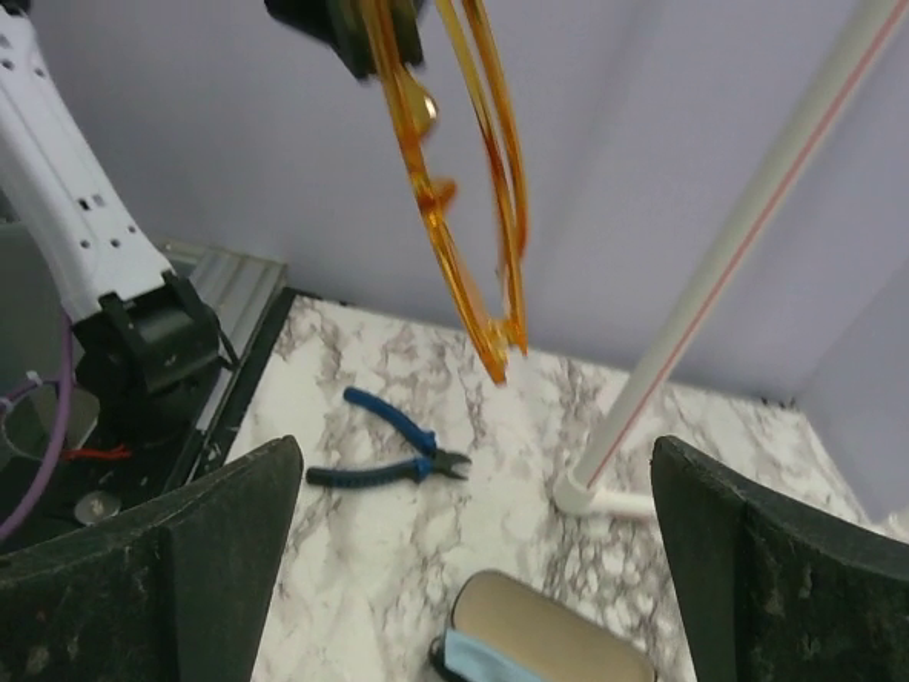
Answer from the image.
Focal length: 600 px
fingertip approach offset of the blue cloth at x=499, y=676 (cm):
2.6
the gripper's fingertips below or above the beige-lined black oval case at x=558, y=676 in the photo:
above
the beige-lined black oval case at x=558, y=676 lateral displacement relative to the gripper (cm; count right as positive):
5.3
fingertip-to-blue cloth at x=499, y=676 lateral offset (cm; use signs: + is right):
0.9
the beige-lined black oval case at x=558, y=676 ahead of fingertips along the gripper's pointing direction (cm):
3.6
